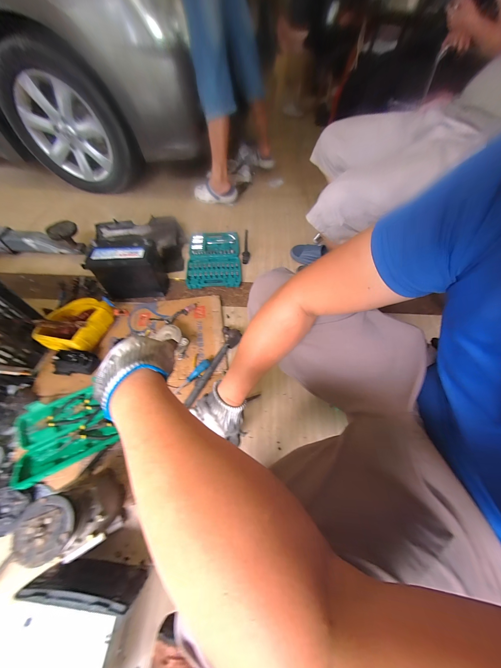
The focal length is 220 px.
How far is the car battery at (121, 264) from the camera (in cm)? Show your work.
Edges: (85, 268), (164, 268)
Actual size ≈ 32.4 cm
Apparent size = 164 − 85 = 79 px
Distance from the camera = focal length × actual size ÷ apparent size = 220 × 32.4 ÷ 79 = 90.2 cm
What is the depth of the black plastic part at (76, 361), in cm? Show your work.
Edges: (52, 362), (100, 362)
Actual size ≈ 15.8 cm
Apparent size = 100 − 52 = 48 px
Distance from the camera = focal length × actual size ÷ apparent size = 220 × 15.8 ÷ 48 = 72.4 cm
